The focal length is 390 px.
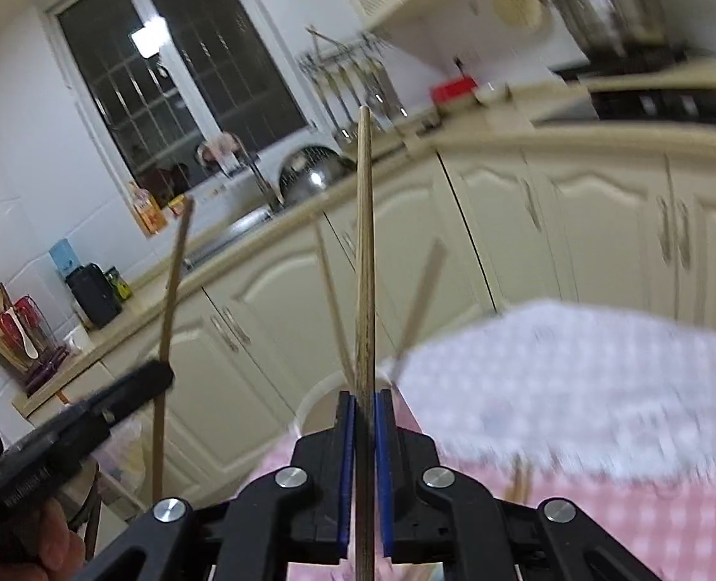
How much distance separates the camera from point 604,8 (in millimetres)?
561

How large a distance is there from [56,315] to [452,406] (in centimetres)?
159.2

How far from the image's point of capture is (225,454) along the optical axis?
4.178 feet

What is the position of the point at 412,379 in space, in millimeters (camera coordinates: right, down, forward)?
(60, 99, 424)

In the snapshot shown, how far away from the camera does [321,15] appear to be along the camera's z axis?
1467mm

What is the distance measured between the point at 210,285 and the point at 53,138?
1.092 metres

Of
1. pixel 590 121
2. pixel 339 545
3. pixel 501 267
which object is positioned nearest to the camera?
pixel 339 545

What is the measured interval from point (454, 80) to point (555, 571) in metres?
1.856

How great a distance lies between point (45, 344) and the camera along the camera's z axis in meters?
1.161

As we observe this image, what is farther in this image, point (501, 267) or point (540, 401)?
point (501, 267)

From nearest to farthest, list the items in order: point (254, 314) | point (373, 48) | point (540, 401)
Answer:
point (540, 401) → point (254, 314) → point (373, 48)

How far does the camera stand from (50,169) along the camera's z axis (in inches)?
48.23

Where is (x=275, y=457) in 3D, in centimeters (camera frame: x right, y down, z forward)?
(-9.6, 19.1, 41.3)

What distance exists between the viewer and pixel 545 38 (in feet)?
3.591

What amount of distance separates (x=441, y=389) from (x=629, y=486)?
0.219 m

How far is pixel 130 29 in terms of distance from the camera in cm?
127.0

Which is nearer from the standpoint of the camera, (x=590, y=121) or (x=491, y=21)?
(x=590, y=121)

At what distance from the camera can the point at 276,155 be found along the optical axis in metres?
1.652

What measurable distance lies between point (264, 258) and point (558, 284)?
34.12 inches

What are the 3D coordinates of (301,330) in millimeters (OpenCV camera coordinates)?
(-180, 128, 1238)

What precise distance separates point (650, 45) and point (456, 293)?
1.068 meters

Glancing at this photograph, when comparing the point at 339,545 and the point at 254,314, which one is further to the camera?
the point at 254,314

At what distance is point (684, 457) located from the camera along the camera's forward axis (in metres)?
0.190
